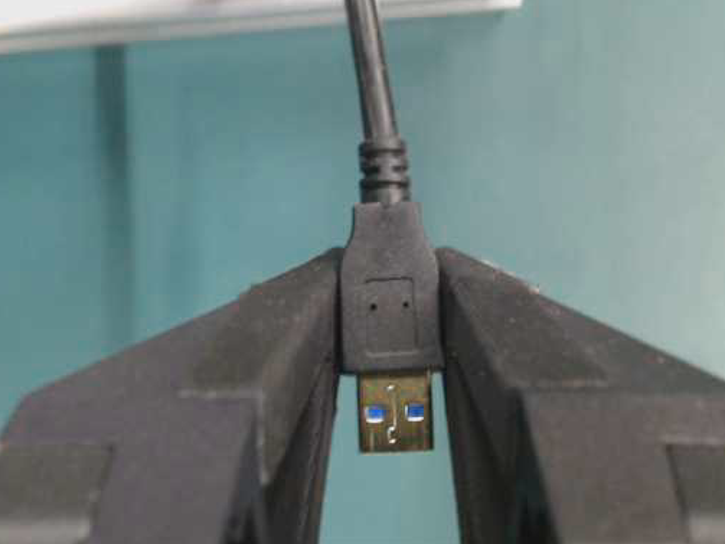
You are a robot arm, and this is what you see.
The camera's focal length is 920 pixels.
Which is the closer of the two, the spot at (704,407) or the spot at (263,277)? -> spot at (704,407)
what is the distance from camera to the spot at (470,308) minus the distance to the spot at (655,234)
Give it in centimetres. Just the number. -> -12.9
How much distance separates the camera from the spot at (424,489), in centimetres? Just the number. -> 23.3
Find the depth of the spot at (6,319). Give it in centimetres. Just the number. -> 21.4
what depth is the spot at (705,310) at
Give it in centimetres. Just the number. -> 24.2
